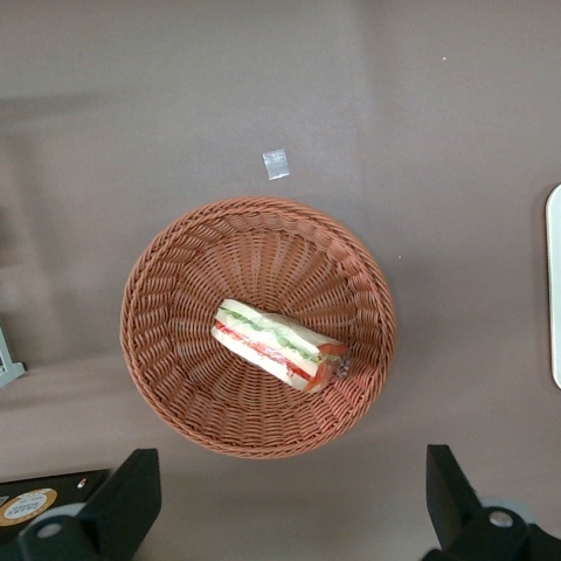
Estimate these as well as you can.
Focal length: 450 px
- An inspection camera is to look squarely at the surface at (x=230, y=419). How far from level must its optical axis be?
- 29°
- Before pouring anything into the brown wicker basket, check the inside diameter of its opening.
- 10.8 inches
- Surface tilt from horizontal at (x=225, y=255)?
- 5°
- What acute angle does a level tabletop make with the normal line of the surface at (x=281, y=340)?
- 46°
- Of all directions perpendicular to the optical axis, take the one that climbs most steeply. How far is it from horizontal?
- 10°
